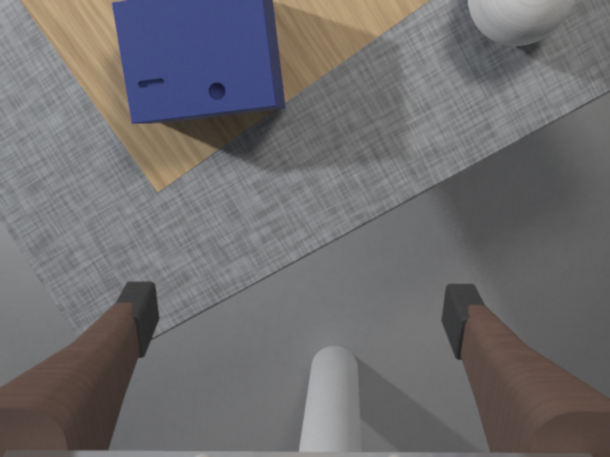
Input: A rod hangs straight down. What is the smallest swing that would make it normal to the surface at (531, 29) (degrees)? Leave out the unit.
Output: 53
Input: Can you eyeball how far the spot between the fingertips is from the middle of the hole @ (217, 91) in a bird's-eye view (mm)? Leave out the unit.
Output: 102
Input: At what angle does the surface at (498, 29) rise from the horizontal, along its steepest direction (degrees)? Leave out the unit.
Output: 66
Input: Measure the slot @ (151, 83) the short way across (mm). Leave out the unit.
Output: 5
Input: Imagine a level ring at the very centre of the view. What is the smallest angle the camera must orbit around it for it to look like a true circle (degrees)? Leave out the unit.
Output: 11
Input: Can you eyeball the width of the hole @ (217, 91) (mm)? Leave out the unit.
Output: 11
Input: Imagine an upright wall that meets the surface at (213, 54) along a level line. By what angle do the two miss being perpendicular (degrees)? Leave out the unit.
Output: 0
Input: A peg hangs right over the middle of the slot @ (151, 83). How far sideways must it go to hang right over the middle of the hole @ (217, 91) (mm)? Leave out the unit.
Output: 44
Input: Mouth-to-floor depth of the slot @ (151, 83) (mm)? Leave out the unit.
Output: 3
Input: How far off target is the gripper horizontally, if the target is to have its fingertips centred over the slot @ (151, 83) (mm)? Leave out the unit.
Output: 139
